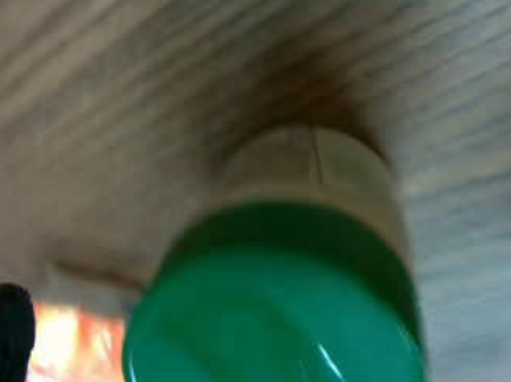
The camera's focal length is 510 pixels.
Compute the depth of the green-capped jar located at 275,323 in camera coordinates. 8.9 centimetres
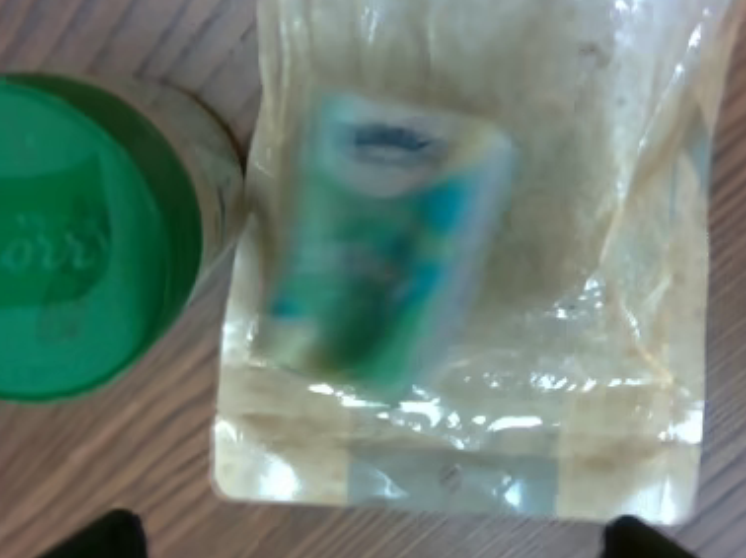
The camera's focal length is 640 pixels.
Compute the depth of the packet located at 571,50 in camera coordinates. 16.8 centimetres
